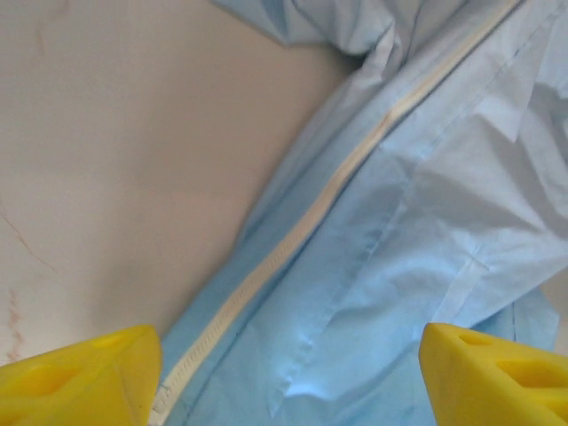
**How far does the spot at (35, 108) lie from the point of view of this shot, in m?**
Approximately 0.239 m.

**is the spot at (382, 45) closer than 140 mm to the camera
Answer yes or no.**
No.

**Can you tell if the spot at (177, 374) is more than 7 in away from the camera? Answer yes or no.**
Yes.

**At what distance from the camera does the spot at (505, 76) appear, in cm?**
Somewhere near 34.9 cm.

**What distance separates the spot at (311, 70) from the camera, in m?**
Around 0.338 m.

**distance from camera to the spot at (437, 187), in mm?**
Depth: 326 mm.

